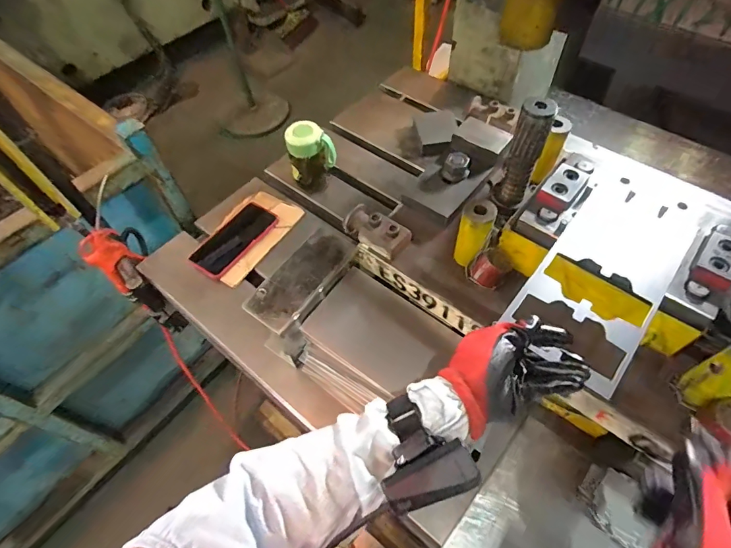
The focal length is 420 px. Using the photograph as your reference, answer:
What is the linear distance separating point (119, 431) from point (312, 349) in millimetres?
1236

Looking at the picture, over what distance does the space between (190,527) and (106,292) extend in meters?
0.990

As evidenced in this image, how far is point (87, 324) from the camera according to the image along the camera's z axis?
1.106 meters

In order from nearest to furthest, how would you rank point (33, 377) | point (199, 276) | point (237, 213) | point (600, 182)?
point (600, 182) < point (199, 276) < point (237, 213) < point (33, 377)

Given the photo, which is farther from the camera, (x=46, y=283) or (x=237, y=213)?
(x=46, y=283)

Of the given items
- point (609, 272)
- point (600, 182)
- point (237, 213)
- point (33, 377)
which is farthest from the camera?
point (33, 377)

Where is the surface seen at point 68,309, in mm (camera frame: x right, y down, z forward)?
(-720, 86, 1044)

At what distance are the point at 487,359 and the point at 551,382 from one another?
0.073 m

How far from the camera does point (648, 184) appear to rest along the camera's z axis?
0.527 m

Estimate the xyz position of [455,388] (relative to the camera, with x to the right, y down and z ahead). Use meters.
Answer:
(0.076, 0.096, 0.350)

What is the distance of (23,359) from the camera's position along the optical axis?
102.2 cm

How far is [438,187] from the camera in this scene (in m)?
0.633

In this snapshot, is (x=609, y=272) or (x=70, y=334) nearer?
(x=609, y=272)

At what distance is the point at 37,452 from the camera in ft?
3.874

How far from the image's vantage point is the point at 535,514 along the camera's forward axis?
51.7 cm

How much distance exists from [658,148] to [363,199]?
919 mm

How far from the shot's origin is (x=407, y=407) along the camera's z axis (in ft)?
1.166

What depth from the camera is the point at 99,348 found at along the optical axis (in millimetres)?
1155

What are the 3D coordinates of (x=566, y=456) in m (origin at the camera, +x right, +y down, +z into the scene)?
(0.270, 0.244, 0.554)

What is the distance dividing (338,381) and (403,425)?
0.255 meters

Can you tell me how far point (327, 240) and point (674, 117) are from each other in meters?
1.825

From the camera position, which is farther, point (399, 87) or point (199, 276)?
point (399, 87)

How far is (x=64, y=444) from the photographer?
123.9cm
